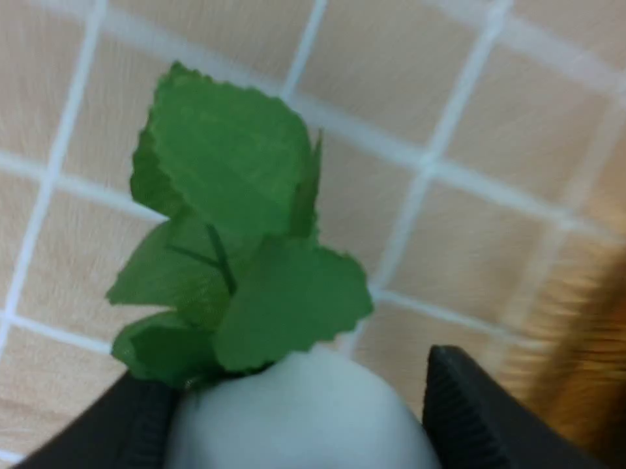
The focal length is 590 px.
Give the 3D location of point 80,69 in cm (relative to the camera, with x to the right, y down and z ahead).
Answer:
(-5.4, -3.9, 13.7)

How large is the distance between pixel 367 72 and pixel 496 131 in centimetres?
4.1

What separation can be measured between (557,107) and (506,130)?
16 millimetres

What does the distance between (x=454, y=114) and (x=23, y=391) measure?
0.448ft

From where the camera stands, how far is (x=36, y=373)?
6.02 inches

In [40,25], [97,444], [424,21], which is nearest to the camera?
[97,444]

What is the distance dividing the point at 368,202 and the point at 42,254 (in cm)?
8.6

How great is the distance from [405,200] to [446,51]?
0.040 meters

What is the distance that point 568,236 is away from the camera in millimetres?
180

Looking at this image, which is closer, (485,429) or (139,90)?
(485,429)

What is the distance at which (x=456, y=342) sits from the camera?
18.0cm

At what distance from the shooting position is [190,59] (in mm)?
142

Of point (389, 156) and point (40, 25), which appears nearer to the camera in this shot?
point (40, 25)

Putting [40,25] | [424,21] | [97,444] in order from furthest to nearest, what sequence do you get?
[424,21], [40,25], [97,444]

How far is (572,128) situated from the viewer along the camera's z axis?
17.1cm

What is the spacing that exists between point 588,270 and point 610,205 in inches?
0.82

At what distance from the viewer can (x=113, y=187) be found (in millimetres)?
145

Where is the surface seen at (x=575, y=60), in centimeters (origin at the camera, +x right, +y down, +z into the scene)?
(7.2, -4.8, 16.6)

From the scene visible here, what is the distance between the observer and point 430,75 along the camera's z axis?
0.157 metres

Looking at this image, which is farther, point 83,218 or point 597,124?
point 597,124

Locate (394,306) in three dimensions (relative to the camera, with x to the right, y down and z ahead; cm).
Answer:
(2.4, 2.1, 17.2)

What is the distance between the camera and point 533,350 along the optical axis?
18.7cm

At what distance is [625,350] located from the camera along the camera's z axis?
0.194 metres
